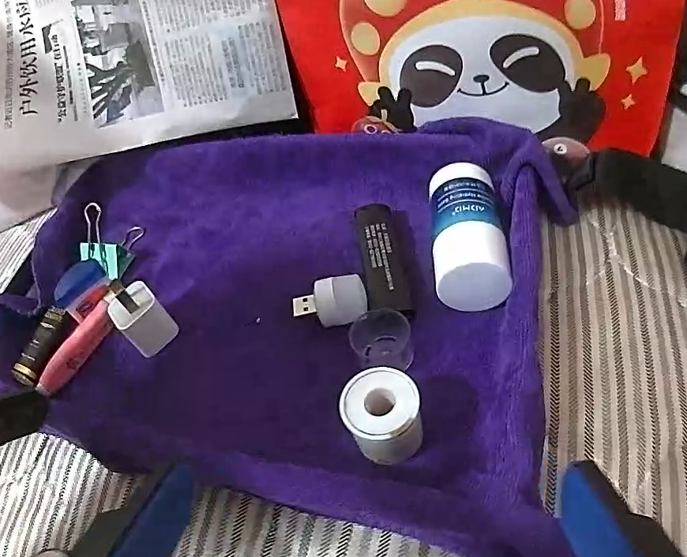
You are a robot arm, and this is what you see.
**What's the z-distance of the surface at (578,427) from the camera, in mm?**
Close to 183 mm.

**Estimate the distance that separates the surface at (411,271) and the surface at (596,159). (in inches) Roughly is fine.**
It's about 5 in.

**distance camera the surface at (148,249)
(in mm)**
I'd estimate 316 mm.

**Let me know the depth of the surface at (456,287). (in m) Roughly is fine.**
It's about 0.22 m away.

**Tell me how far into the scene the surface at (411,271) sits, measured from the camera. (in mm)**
That's 252 mm.

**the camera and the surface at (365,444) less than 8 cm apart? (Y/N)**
N

